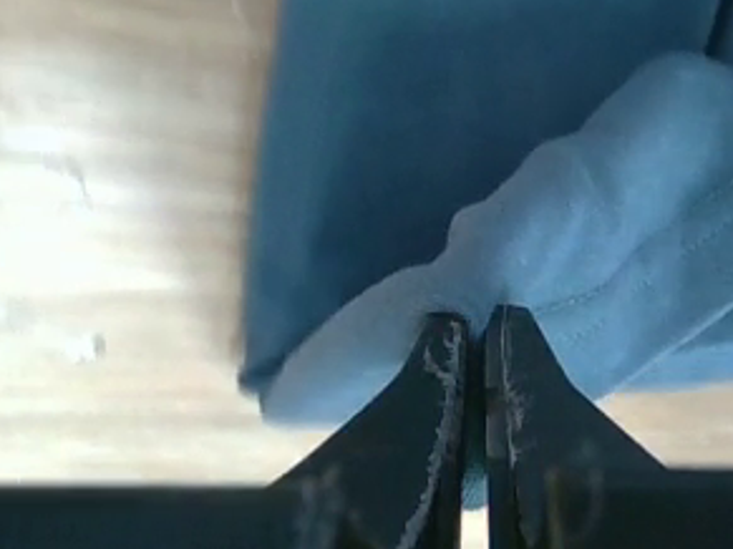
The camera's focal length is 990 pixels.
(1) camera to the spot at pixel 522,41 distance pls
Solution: 24.2cm
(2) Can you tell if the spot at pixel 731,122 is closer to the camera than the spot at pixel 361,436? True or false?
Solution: False
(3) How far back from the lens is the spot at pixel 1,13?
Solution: 21.4cm
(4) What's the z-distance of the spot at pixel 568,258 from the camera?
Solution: 16.0cm
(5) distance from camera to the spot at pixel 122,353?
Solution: 26.0cm
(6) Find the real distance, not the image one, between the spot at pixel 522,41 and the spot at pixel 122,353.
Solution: 12.7cm
